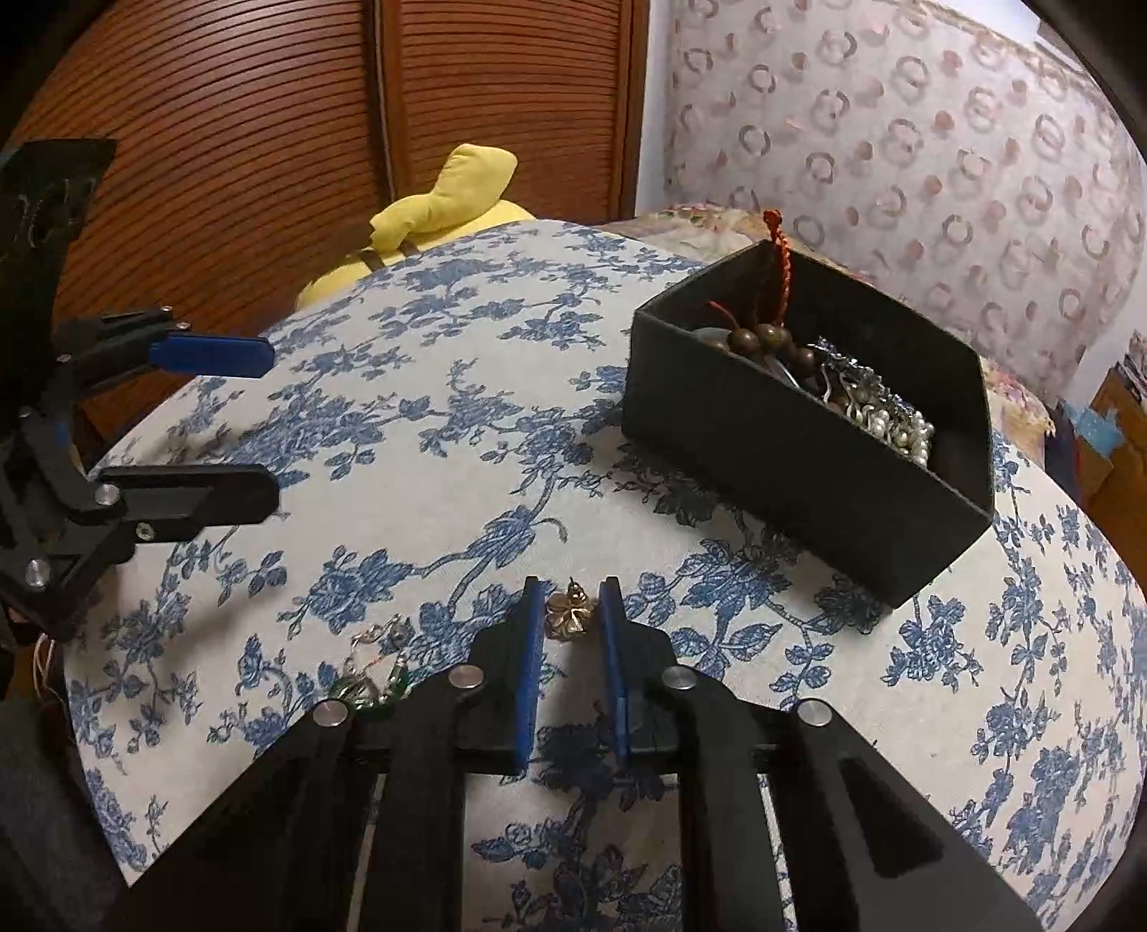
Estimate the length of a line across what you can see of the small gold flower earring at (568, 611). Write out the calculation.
True span ~ 1.8 cm
Edges: (563, 640), (575, 581)
Apparent span = sqrt((575 - 563)**2 + (640 - 581)**2) = 60 px
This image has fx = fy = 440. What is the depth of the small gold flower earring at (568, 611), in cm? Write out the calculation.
Depth = focal length * true span / apparent span = 440 * 1.8 / 60 = 13.2 cm
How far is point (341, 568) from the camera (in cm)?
13.5
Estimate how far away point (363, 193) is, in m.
0.63
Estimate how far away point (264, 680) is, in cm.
10.7
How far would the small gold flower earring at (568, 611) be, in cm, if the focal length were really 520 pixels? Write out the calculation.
Depth = focal length * true span / apparent span = 520 * 1.8 / 60 = 15.6 cm
